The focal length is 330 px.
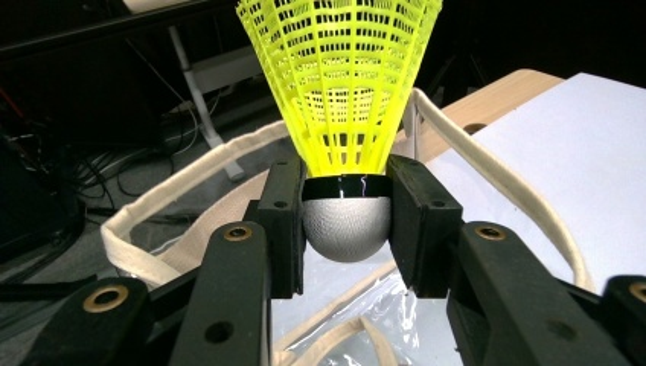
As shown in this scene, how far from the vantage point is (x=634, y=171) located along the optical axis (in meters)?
0.400

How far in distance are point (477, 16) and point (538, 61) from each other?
12.52 inches

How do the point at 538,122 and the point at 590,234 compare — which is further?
the point at 538,122

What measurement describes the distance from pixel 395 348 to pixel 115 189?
5.180 ft

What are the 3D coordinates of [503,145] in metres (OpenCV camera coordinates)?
(0.251, -0.052, 0.457)

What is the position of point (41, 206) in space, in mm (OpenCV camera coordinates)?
(-1016, 85, 1185)

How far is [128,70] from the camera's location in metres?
1.282

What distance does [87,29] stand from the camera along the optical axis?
2.412 ft

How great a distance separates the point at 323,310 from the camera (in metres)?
0.307

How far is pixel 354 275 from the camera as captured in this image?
33.2 cm

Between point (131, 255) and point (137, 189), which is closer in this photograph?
point (131, 255)

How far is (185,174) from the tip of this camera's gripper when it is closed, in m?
0.105

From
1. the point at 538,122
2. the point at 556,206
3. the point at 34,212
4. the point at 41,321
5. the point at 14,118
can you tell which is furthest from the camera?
the point at 14,118

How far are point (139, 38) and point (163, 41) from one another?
0.096 metres

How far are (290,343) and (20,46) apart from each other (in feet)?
2.754

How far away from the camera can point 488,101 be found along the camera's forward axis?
582mm

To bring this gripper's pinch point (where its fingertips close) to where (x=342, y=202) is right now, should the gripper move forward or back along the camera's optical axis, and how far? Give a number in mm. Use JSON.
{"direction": "back", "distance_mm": 27}

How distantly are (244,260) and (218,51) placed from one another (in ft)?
5.558

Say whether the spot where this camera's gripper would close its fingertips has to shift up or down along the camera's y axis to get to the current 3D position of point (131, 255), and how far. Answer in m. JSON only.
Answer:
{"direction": "down", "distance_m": 0.028}

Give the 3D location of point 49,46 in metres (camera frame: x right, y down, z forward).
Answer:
(-0.595, -0.297, 0.714)

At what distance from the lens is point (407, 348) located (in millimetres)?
275

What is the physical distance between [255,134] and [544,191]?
1.193 ft

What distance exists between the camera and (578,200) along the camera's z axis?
0.375 m

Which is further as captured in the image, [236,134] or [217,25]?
[236,134]

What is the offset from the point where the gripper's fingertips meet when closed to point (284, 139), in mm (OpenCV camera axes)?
(-34, -29, 98)

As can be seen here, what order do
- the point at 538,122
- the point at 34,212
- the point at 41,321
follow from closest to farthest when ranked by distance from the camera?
the point at 538,122, the point at 41,321, the point at 34,212

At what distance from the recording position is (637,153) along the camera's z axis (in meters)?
0.421
